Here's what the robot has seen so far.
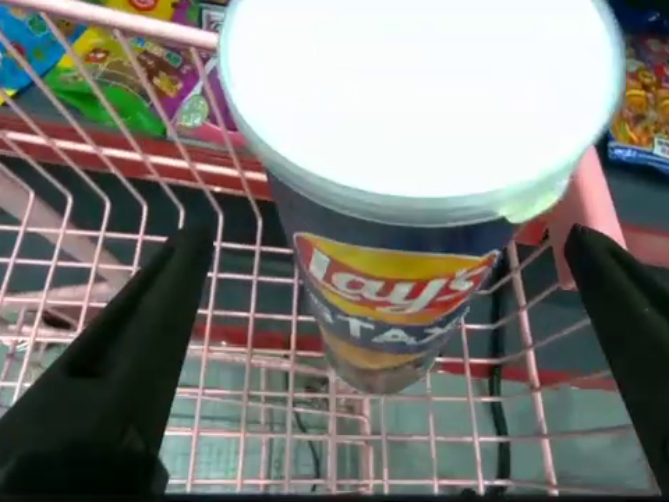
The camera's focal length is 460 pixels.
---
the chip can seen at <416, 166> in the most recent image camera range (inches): 3
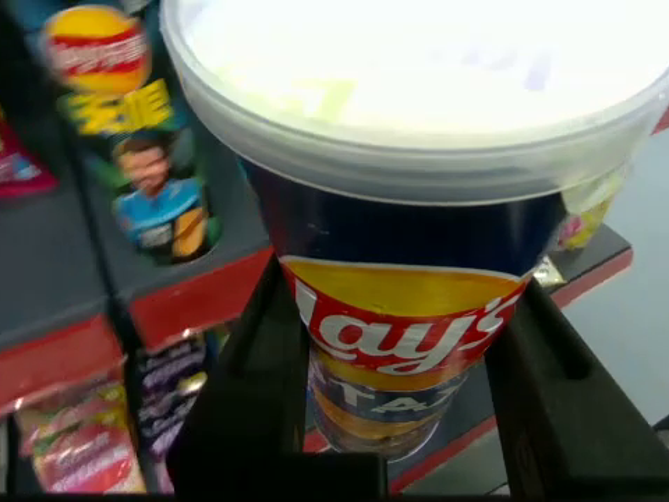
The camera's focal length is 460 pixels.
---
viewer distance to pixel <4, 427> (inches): 26
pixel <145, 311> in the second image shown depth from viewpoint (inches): 13
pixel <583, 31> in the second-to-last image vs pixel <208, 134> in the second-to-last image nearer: pixel <583, 31> in the second-to-last image
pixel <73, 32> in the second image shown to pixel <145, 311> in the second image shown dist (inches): 7
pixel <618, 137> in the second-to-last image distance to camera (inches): 17
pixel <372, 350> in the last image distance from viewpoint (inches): 3
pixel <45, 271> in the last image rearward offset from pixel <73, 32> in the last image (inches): 5
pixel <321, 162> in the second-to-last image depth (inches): 3
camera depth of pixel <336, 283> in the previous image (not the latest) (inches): 4
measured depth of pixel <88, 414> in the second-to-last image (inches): 3
